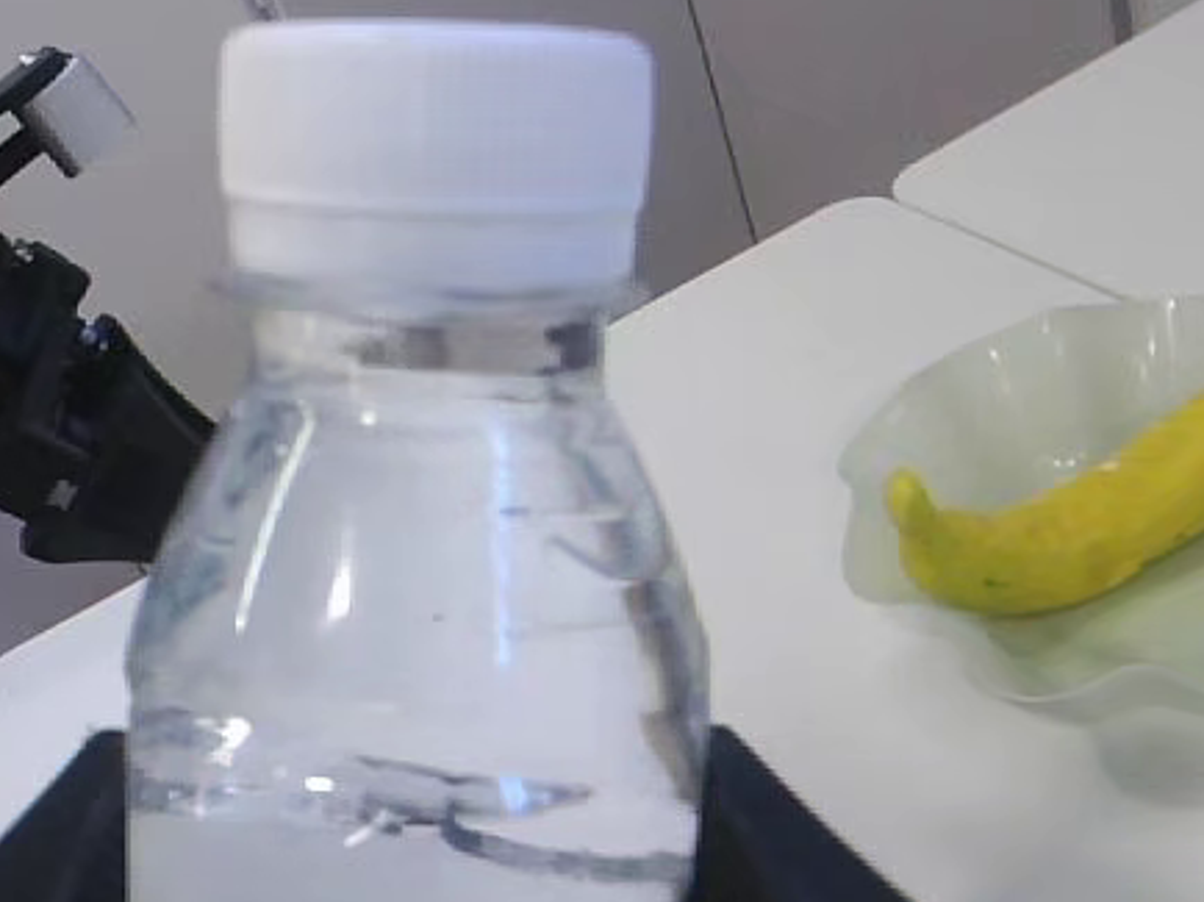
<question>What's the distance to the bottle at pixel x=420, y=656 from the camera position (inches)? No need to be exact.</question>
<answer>4 inches</answer>
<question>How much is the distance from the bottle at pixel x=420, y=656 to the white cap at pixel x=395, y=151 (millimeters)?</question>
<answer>35 millimeters</answer>
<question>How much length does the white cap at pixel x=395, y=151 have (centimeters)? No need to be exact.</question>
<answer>3 centimeters</answer>
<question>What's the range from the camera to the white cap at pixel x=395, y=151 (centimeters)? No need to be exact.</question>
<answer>9 centimeters</answer>
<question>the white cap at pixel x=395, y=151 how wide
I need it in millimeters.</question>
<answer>17 millimeters</answer>
